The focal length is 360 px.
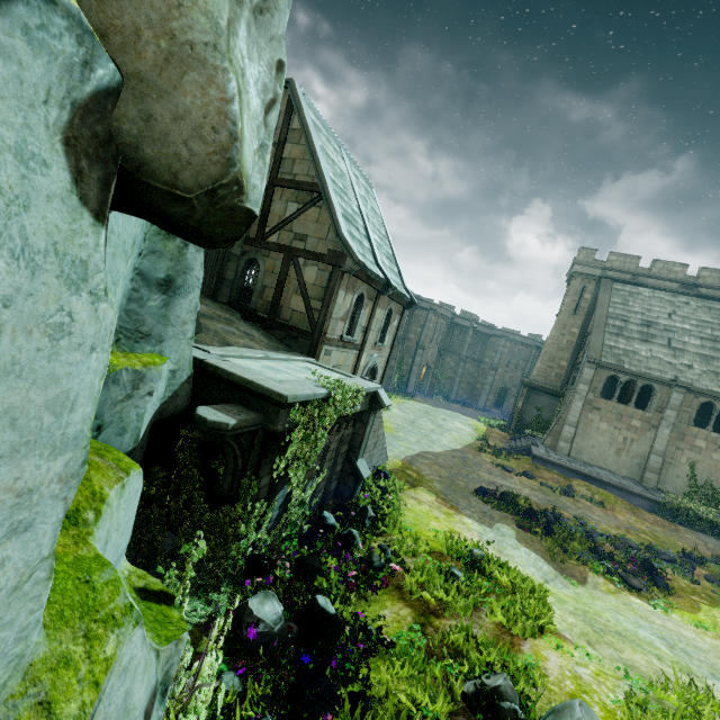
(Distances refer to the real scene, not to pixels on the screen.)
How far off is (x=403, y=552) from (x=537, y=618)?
2969 millimetres

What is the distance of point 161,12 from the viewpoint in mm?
2246

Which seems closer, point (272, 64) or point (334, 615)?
point (272, 64)

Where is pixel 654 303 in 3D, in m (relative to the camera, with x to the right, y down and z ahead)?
(22.04, -4.26, 26.97)

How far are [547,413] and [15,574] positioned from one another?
3298cm

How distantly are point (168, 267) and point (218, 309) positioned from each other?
6.95m

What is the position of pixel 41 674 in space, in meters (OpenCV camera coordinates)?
(-2.13, 2.10, 2.40)

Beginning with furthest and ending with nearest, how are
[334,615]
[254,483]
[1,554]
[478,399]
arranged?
1. [478,399]
2. [254,483]
3. [334,615]
4. [1,554]

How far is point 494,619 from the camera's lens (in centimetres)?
645

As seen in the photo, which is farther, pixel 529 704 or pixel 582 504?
pixel 582 504

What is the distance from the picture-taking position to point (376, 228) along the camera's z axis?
18.4 meters

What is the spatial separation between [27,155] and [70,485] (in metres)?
2.03

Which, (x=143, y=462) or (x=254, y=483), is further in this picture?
(x=143, y=462)

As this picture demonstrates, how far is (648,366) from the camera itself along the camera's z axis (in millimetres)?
23484

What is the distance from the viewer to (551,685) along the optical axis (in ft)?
17.7

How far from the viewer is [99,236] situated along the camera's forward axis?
7.67 ft

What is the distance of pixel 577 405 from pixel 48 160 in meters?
28.0

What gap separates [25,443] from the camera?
2.09 metres

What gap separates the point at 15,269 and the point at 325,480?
9.90 metres

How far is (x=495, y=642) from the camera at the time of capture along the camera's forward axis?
20.1 ft

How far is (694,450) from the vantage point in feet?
72.4

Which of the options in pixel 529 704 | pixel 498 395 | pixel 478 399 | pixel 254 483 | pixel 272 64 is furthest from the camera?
pixel 498 395

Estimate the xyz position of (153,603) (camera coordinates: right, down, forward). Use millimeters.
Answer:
(-2540, 2997, 4430)
